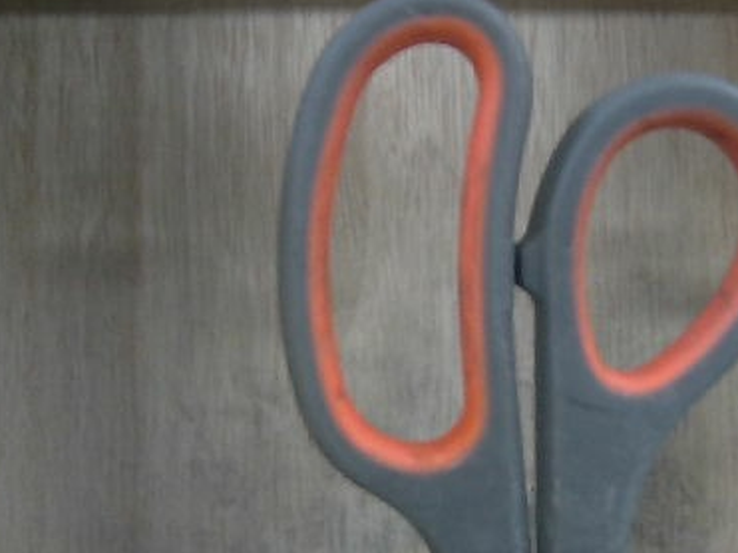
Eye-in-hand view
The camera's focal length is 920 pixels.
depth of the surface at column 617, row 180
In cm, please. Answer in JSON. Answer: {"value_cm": 21.0}
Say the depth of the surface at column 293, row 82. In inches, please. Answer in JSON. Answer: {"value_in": 8.3}
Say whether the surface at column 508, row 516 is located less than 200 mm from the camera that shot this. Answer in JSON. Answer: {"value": true}
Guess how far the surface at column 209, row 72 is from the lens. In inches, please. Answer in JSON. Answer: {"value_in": 8.4}
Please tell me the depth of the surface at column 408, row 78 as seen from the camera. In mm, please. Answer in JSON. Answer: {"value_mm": 209}
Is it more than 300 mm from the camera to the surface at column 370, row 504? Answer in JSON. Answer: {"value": false}
